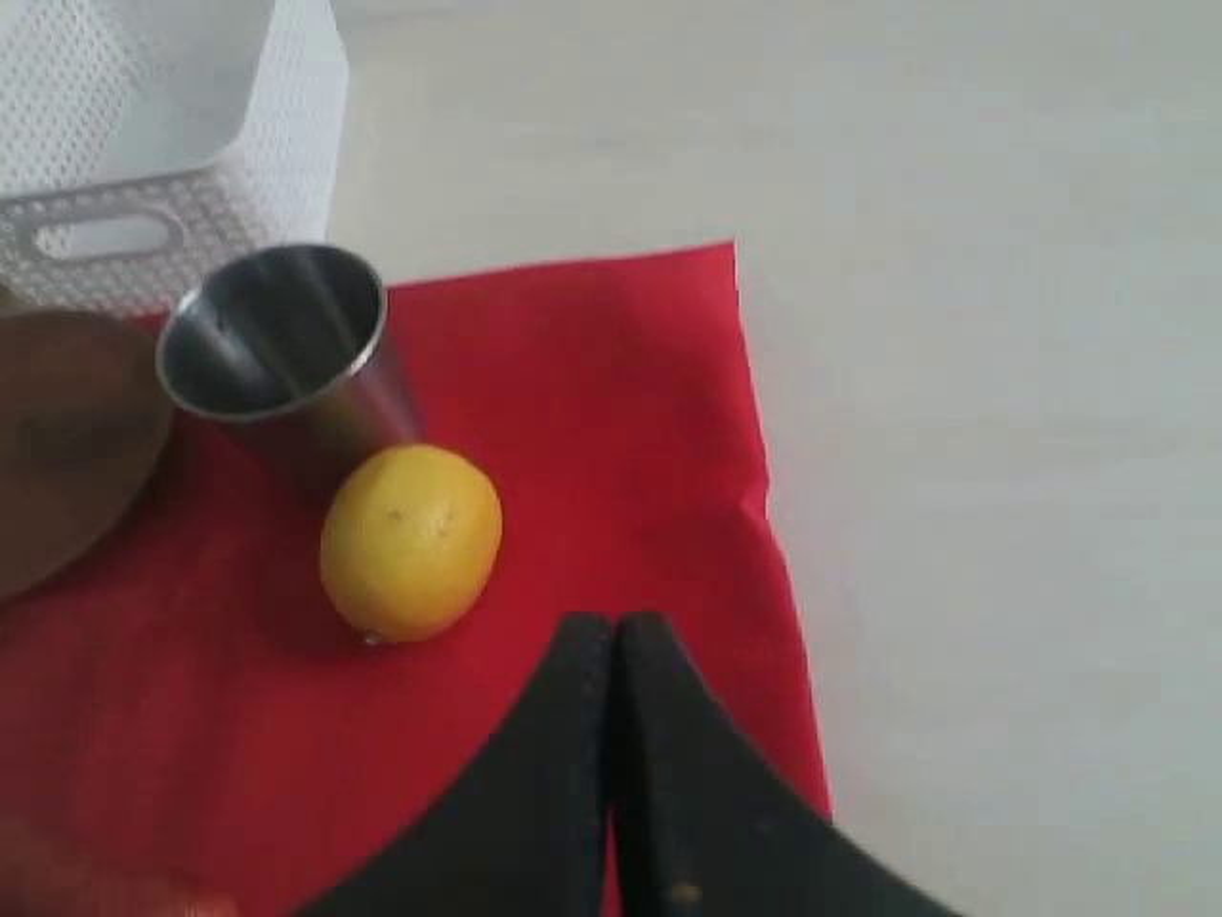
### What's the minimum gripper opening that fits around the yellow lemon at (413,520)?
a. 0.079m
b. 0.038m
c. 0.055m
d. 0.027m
c. 0.055m

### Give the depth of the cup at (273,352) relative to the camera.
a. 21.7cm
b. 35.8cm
b. 35.8cm

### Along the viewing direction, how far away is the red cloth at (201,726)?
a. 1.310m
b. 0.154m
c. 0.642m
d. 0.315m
d. 0.315m

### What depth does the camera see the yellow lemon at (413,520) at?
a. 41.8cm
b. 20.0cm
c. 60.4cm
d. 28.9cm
d. 28.9cm

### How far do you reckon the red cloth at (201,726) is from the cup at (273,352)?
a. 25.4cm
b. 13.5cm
b. 13.5cm

